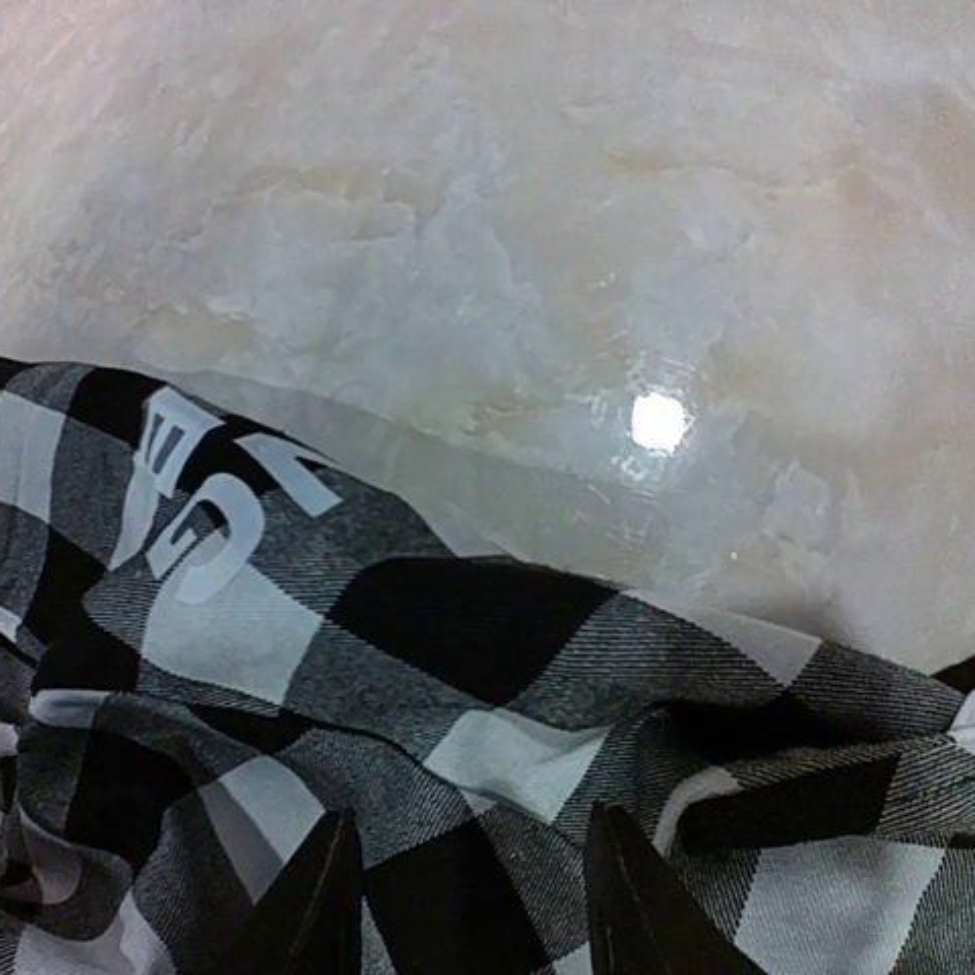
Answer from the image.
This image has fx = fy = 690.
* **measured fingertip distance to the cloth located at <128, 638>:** 9.0 centimetres
